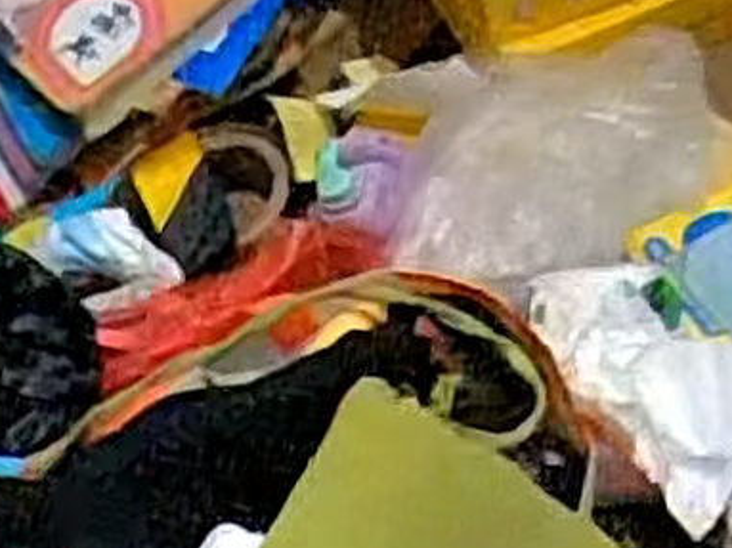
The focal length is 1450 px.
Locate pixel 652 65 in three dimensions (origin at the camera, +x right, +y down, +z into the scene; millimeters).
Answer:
(196, -142, 989)

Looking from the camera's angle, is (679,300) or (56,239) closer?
(679,300)

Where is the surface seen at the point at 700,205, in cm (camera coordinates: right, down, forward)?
(22.8, -4.7, 98.2)

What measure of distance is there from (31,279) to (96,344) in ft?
0.184

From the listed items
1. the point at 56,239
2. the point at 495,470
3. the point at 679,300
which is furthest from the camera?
the point at 56,239

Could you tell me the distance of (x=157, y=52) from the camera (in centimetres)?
114.6

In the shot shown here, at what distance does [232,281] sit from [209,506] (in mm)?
305

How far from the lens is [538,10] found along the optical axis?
1.063 meters

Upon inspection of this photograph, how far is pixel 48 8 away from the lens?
3.762ft

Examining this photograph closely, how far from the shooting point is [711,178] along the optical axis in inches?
38.47

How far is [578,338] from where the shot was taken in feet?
2.850

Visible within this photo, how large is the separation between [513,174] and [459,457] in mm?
448

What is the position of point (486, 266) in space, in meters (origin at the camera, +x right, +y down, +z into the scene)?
(0.077, -0.005, 0.931)

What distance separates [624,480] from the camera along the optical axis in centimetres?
80.3

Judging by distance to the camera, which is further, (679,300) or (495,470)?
(679,300)

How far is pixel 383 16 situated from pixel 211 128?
214 millimetres

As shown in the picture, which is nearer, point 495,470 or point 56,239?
point 495,470

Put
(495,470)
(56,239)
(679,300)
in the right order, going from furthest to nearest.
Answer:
(56,239), (679,300), (495,470)

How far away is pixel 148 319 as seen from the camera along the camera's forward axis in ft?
3.036

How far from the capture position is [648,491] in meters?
0.808

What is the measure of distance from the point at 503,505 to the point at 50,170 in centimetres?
71.6

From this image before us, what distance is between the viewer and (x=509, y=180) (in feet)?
3.119
